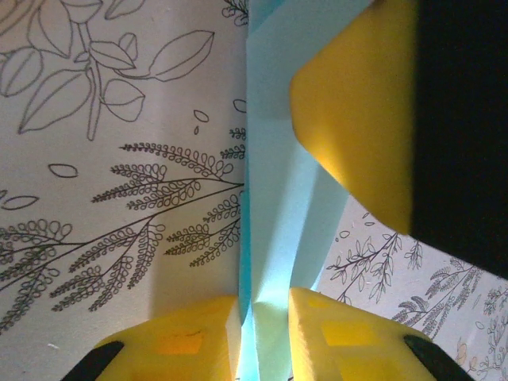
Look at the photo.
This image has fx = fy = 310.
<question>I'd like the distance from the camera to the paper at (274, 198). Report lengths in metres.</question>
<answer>0.093 meters</answer>
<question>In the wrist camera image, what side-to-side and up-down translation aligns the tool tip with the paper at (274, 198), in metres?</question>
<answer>Right 0.003 meters / up 0.029 meters</answer>
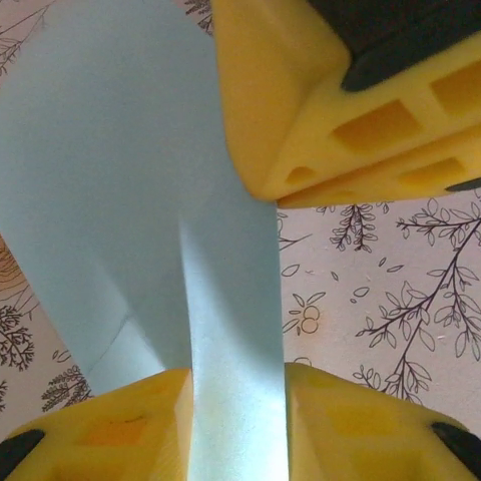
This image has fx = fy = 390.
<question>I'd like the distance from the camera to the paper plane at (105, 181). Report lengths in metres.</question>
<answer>0.139 meters</answer>
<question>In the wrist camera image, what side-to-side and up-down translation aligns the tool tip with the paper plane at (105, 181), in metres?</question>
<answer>Left 0.046 meters / up 0.030 meters</answer>
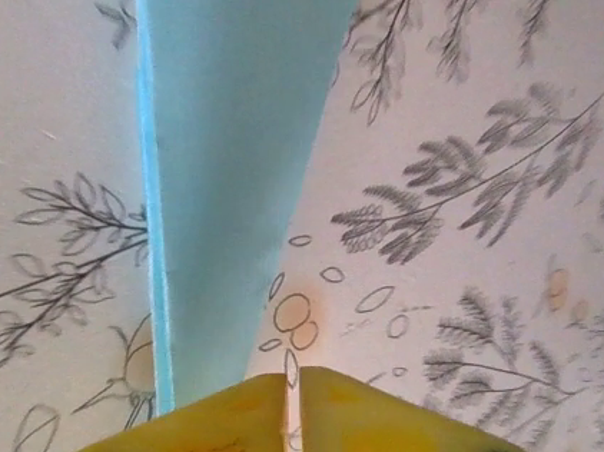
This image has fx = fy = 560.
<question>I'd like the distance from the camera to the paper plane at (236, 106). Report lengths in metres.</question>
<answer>0.101 meters</answer>
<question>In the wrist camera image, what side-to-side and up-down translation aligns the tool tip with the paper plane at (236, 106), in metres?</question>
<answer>Left 0.010 meters / up 0.042 meters</answer>
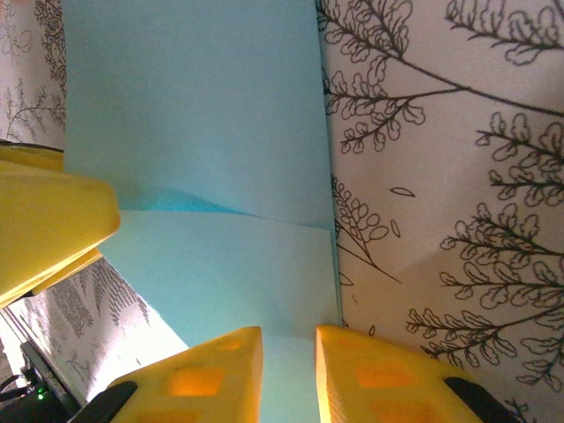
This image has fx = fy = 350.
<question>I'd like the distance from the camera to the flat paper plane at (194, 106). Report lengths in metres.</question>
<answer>0.095 meters</answer>
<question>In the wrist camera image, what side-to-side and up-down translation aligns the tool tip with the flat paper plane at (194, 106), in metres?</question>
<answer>Left 0.026 meters / up 0.058 meters</answer>
